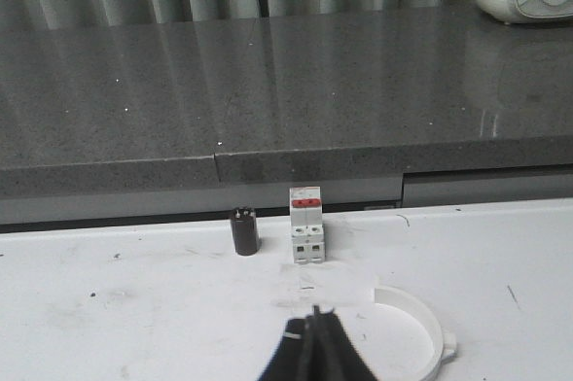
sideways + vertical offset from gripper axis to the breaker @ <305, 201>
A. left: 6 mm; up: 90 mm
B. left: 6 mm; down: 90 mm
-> B.
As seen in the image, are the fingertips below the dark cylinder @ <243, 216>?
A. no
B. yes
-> B.
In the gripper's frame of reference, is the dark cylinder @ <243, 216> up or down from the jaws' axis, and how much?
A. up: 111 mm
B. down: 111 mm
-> B.
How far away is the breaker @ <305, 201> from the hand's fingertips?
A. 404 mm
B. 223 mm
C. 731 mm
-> A.
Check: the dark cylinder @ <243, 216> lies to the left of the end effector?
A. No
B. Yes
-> B.
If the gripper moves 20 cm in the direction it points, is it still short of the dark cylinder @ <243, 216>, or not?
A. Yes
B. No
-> A.
